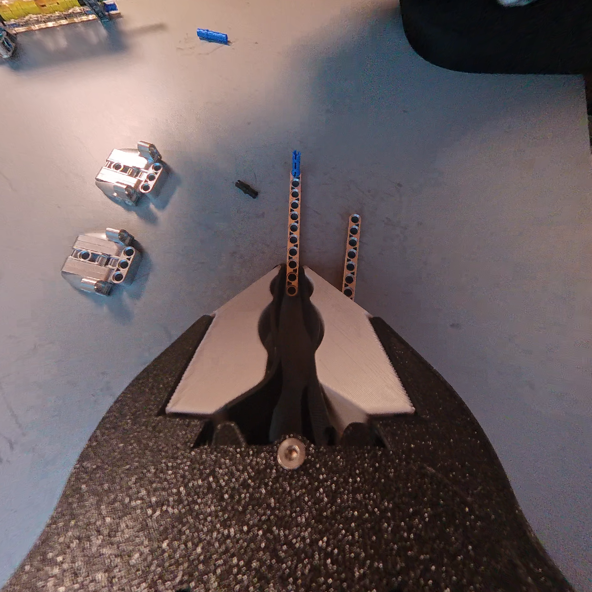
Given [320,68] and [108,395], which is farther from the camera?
[320,68]

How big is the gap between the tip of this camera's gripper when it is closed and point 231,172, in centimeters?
8.6

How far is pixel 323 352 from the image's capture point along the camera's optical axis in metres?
0.081

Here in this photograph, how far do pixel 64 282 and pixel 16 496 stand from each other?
4.38 inches

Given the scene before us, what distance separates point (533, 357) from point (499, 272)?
53 mm

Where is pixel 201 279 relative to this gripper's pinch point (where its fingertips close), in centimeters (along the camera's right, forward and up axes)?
(-5.9, 0.1, -0.4)

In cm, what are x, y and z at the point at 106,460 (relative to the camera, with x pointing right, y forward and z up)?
(-4.1, 5.4, -3.6)

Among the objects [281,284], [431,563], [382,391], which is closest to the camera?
[431,563]

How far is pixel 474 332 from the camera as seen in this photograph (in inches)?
5.84

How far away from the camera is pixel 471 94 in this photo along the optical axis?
192mm

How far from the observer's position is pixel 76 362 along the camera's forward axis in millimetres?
140

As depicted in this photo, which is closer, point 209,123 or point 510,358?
point 510,358

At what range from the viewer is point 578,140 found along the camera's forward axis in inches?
7.22

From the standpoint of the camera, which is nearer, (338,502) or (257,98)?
(338,502)

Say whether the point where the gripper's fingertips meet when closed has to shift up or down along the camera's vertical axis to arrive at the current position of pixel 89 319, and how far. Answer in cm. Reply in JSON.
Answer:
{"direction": "down", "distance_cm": 2.8}

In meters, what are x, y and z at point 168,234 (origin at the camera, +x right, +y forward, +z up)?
(-0.082, 0.160, 0.040)

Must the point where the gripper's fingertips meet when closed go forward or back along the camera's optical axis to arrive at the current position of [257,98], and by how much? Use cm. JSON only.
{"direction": "forward", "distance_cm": 3.5}

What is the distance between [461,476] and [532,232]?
7.27 inches

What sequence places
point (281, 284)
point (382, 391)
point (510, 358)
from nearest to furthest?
point (382, 391)
point (281, 284)
point (510, 358)

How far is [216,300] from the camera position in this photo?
5.92 inches

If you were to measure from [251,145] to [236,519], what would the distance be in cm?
20.0

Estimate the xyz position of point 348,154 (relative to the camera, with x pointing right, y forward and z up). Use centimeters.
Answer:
(3.8, 17.7, 10.1)

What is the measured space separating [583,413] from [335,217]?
0.590ft

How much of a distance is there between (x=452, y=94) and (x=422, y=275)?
0.153 meters

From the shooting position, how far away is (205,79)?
0.627ft

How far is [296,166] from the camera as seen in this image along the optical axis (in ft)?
0.529

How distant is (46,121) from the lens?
0.178 meters
